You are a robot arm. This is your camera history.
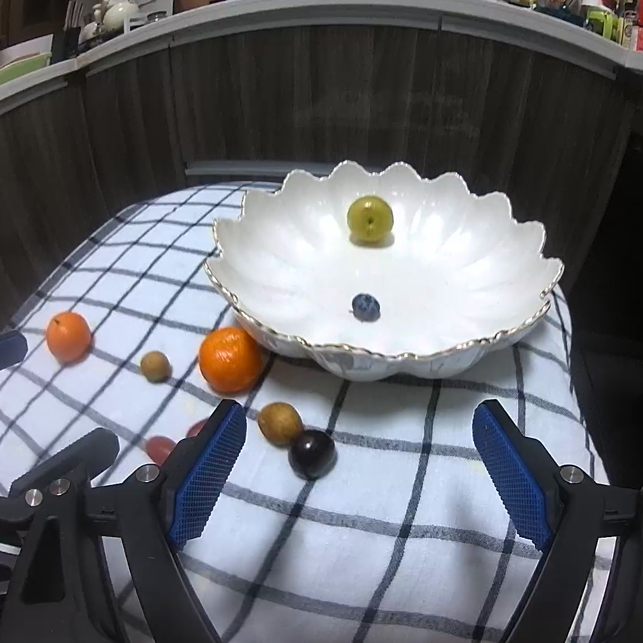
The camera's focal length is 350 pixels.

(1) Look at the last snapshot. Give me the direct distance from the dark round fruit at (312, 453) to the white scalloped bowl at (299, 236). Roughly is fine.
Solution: 234 millimetres
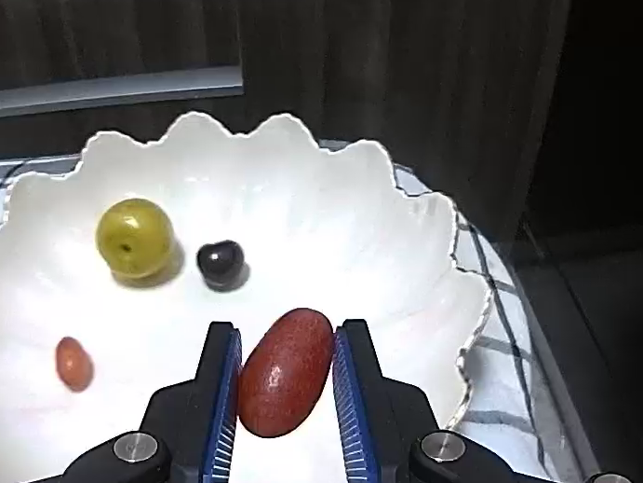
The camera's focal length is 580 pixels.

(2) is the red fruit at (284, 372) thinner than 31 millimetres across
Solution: Yes
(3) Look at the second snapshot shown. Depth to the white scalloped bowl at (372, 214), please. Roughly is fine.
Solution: 332 millimetres
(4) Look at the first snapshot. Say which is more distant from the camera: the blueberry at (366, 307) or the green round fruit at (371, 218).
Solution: The green round fruit
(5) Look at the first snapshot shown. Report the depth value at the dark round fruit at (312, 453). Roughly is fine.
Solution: 175 millimetres
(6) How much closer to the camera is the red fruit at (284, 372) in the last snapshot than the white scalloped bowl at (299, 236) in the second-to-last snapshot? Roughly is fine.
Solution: 239 millimetres
